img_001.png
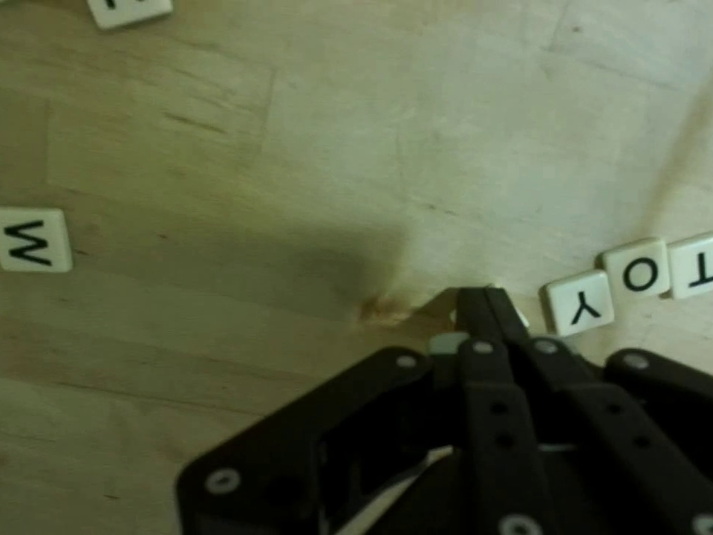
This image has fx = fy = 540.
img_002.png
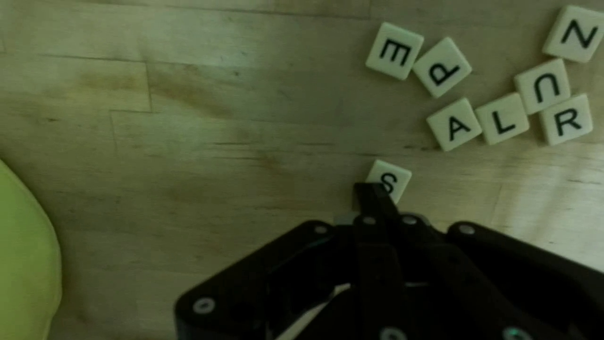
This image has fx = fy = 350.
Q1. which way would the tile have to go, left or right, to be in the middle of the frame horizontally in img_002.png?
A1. left

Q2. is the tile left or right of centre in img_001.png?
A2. right

